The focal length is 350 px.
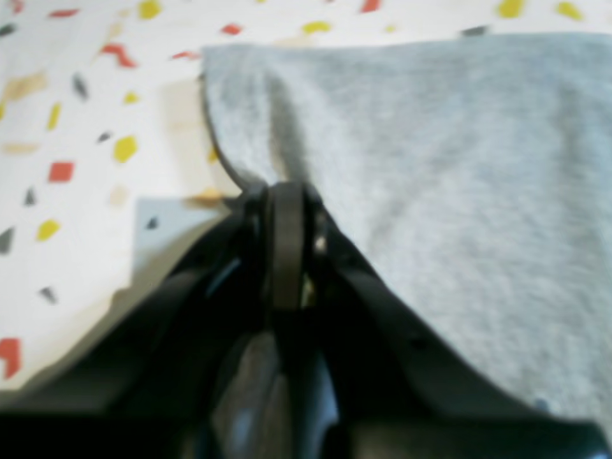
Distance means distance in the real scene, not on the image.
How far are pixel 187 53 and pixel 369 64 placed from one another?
0.087 meters

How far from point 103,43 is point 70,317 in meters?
0.132

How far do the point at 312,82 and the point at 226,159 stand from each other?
5.5 cm

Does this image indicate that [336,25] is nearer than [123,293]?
No

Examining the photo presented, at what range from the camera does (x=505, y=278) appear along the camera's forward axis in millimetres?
138

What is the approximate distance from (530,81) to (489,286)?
99 millimetres

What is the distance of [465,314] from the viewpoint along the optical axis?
133 millimetres

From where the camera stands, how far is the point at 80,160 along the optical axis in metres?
0.142

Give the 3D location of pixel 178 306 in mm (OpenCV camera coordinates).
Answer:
(-26, 16, 69)

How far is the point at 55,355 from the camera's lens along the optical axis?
4.57 inches

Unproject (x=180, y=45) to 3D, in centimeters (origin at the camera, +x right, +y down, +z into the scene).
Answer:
(-6.1, -8.9, 16.3)

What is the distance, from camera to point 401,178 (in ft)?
0.491

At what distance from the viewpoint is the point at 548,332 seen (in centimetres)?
13.2

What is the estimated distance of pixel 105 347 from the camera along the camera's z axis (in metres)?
0.058

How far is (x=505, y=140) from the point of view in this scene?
0.156 meters

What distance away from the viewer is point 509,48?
0.564 feet

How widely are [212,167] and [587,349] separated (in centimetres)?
15.6

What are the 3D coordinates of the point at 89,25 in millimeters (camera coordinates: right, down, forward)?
(-109, -103, 167)

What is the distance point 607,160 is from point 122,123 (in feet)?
0.674
